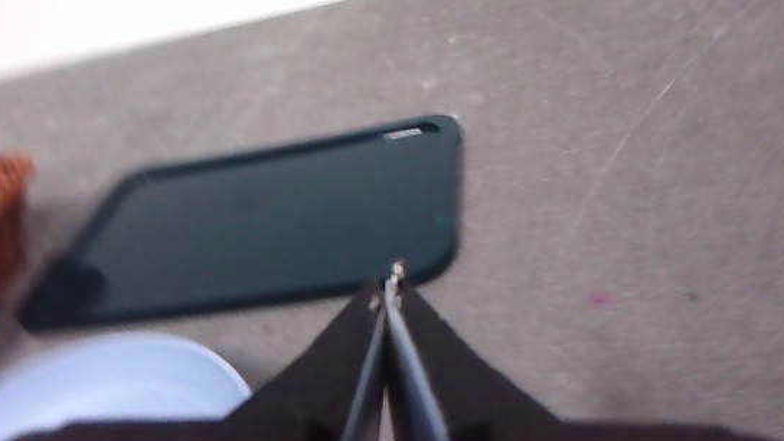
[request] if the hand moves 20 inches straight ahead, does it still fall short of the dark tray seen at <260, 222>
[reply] No
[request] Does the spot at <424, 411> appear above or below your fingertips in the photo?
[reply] Below
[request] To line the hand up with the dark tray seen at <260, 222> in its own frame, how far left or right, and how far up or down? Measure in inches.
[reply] 3 inches left and 4 inches down
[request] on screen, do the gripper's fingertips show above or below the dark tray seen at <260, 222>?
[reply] Below
